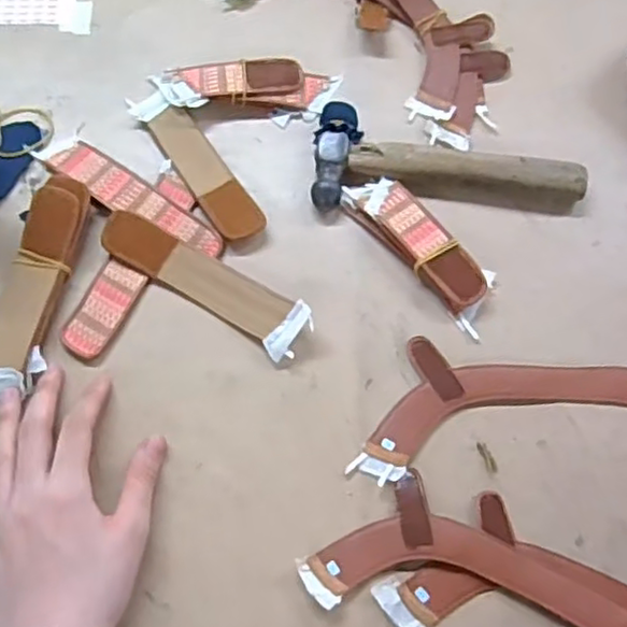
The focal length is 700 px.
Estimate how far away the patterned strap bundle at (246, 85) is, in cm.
52.2
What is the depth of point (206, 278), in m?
0.454
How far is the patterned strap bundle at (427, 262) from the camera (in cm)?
47.4
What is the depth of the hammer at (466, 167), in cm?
49.9
